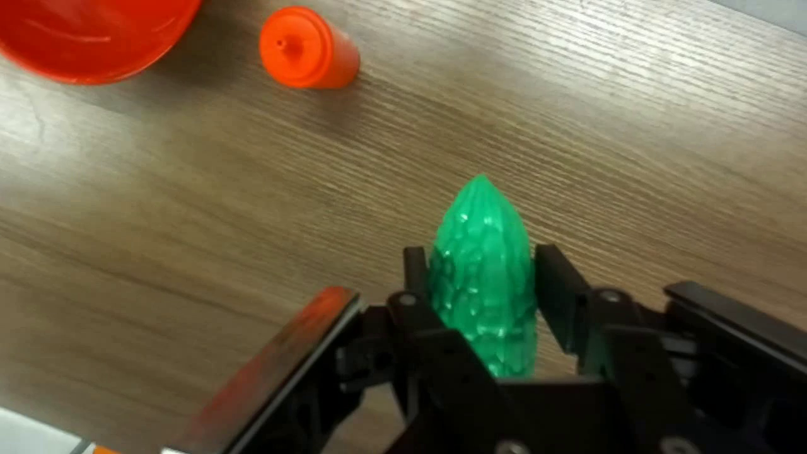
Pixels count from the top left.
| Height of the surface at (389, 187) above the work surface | 0.0cm |
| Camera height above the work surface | 31.1cm |
